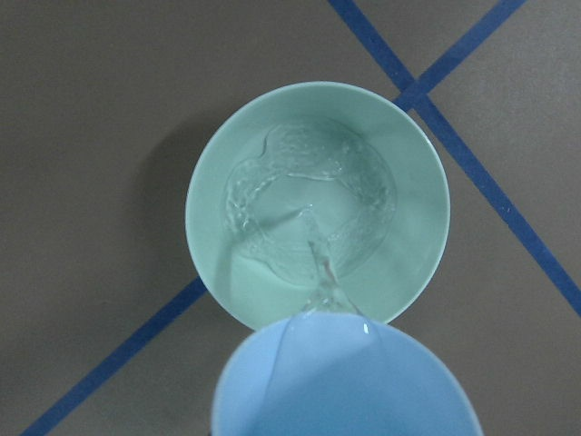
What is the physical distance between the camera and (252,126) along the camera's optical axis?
0.652 feet

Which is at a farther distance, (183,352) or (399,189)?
(183,352)

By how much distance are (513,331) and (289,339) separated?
0.545 ft

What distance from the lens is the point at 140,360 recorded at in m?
0.24

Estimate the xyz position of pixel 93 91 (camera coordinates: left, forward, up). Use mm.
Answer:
(101, 214, 64)

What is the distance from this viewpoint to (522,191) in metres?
0.24

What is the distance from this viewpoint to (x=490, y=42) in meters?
0.23

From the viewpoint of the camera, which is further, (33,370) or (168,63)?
(33,370)

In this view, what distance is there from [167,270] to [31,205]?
7.8 centimetres

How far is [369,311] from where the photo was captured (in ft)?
0.70

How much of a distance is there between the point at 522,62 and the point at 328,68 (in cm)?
10.7

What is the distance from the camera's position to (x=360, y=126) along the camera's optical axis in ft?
0.68

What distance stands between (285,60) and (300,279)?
116 mm

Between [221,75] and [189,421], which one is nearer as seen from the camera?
[221,75]

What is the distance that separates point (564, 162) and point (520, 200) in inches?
1.29

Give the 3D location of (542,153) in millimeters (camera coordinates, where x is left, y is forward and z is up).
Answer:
(-144, 239, 36)

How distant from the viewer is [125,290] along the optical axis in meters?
0.23

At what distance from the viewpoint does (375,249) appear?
22.7 centimetres

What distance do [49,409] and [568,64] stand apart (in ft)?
1.16

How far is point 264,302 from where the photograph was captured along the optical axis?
213mm

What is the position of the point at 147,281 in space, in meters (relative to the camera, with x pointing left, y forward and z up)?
(0.080, 0.233, -0.036)
